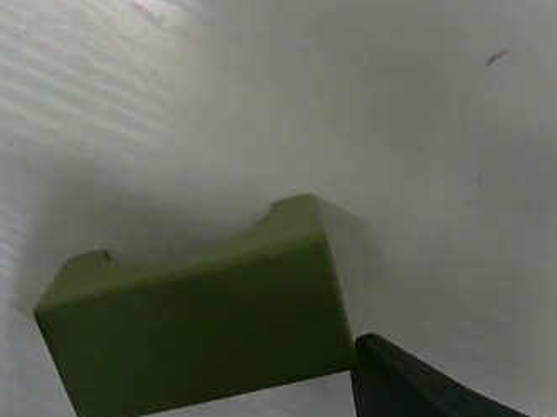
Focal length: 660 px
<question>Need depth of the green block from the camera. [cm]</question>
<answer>roughly 12.8 centimeters</answer>
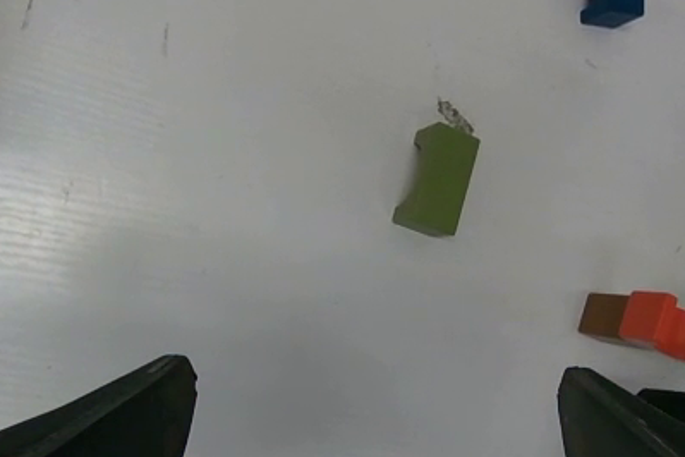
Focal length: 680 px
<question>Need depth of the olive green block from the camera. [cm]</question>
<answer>roughly 39.0 centimeters</answer>
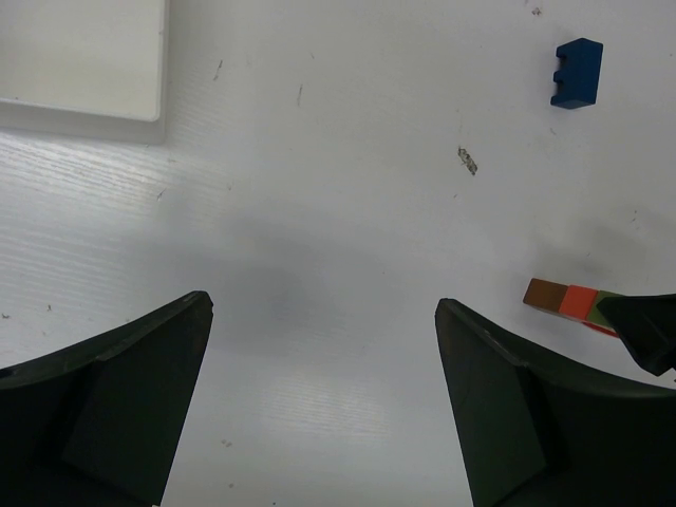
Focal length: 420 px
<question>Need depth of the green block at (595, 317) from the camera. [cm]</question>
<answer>roughly 35.9 centimeters</answer>
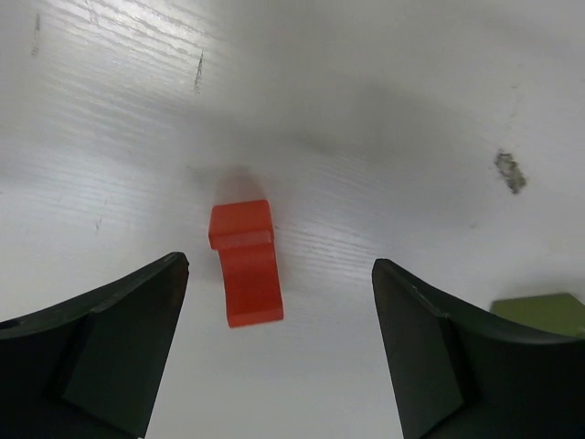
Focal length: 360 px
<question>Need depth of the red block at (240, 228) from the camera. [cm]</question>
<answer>roughly 16.6 centimeters</answer>
